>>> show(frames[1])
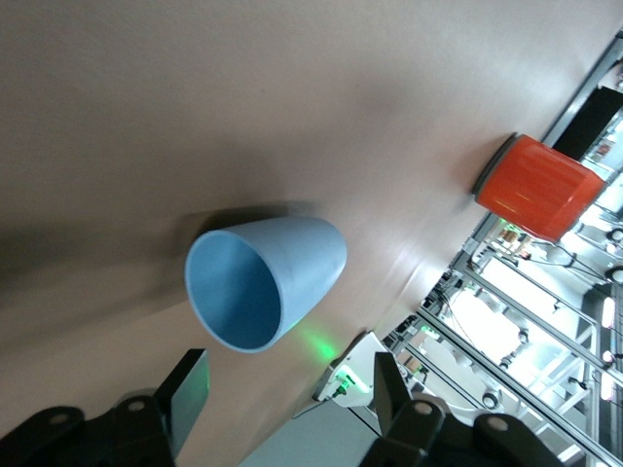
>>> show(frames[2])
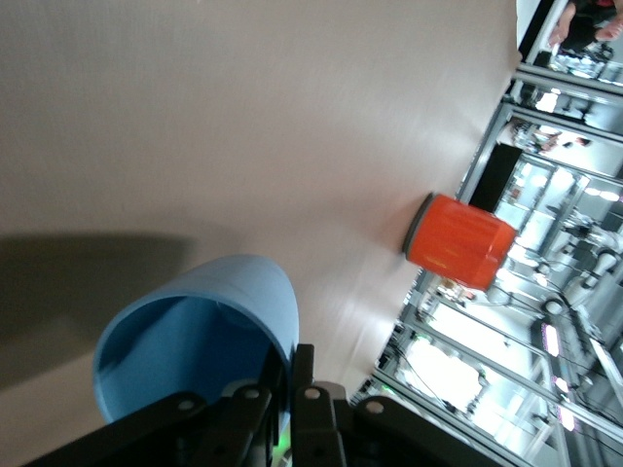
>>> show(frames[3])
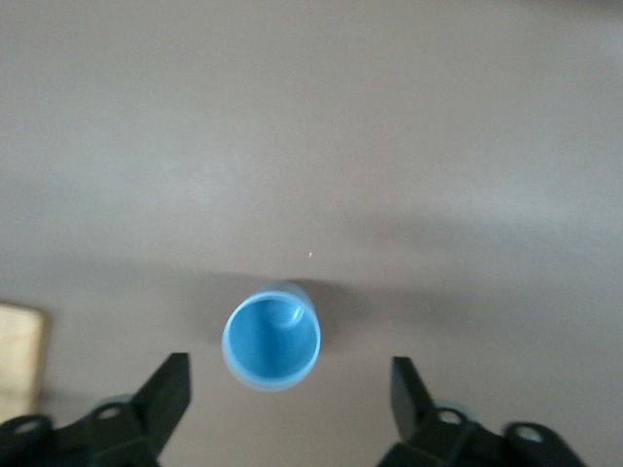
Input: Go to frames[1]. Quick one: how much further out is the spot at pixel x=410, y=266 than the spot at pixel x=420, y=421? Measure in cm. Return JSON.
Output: {"value_cm": 71.4}
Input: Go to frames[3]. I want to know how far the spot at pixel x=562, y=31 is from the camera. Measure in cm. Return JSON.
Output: {"value_cm": 38.7}
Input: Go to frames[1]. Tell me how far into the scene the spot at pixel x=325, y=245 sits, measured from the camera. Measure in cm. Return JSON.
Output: {"value_cm": 25.7}
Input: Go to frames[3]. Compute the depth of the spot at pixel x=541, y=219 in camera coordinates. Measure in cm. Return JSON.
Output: {"value_cm": 40.2}
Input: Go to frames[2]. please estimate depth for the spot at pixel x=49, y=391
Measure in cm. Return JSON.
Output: {"value_cm": 19.0}
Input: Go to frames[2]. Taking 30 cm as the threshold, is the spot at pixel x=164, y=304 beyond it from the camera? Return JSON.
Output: {"value": false}
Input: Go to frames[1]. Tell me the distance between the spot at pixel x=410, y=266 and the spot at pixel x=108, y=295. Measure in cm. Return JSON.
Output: {"value_cm": 70.0}
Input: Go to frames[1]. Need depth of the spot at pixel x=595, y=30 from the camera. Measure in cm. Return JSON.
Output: {"value_cm": 79.2}
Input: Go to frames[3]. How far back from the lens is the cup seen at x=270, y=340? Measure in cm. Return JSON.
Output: {"value_cm": 39.0}
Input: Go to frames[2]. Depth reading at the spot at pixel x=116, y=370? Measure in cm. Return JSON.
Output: {"value_cm": 14.5}
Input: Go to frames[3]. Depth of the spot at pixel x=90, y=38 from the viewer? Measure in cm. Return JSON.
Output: {"value_cm": 38.5}
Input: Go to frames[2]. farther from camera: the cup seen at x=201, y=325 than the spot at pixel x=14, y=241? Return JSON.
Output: {"value": true}
